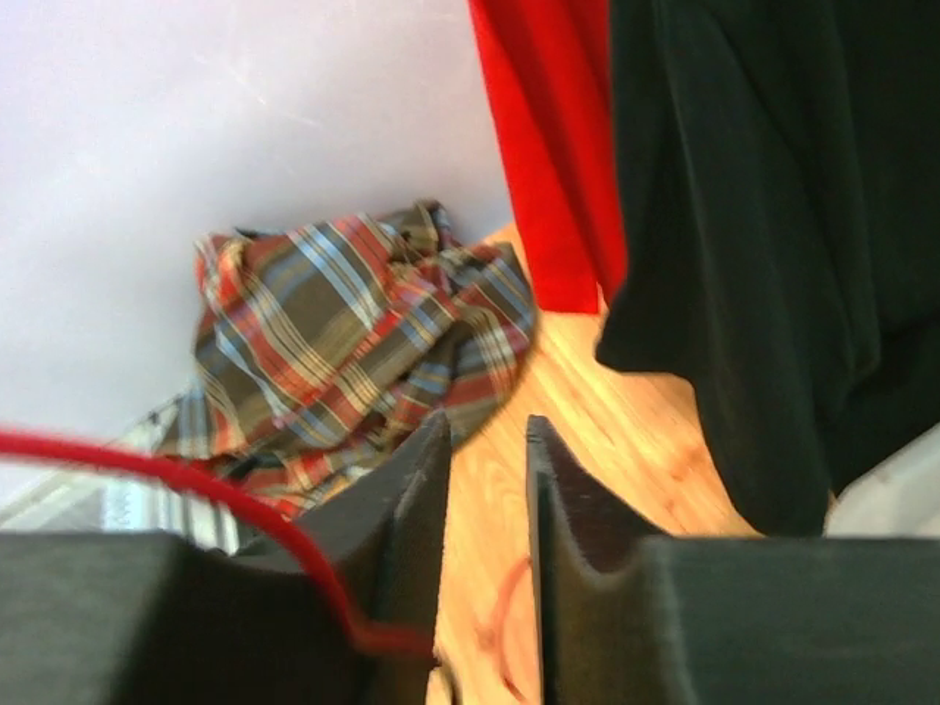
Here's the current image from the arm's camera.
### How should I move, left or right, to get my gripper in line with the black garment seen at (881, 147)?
With respect to the fingers, the black garment seen at (881, 147) is located on the right.

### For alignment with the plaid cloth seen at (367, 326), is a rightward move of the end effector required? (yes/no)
No

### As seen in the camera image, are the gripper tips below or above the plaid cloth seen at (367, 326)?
In the camera image, the gripper tips are below the plaid cloth seen at (367, 326).

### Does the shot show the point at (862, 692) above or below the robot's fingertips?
The point at (862, 692) appears below the robot's fingertips in the shot.

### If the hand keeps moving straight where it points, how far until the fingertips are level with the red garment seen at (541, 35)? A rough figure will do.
Ignoring sideways offset, the red garment seen at (541, 35) is ahead of the fingertips along the gripper's axis by 18 centimetres.

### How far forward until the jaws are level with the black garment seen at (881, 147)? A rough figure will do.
Projected onto the approach axis, the distance from the fingertips to the black garment seen at (881, 147) comes to 11 centimetres.

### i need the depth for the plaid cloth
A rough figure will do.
Relative to the camera, the plaid cloth sits at a depth of 46 centimetres.

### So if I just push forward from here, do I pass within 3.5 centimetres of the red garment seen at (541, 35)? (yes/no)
Yes

